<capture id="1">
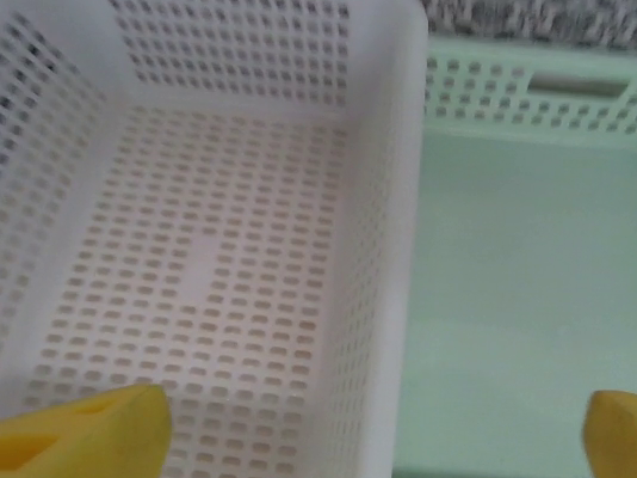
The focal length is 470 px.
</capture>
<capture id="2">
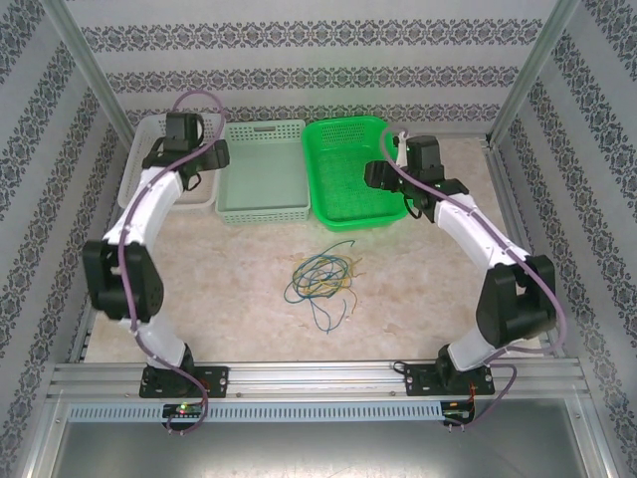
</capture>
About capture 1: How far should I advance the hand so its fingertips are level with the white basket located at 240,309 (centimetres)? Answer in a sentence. The forward offset of the white basket located at 240,309 from the gripper's fingertips along the gripper's axis is 18.7 centimeters.
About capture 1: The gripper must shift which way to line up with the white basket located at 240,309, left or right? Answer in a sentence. Relative to the gripper, the white basket located at 240,309 is on the left.
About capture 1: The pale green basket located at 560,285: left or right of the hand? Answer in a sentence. Horizontally, the pale green basket located at 560,285 is offset from the gripper to the right.
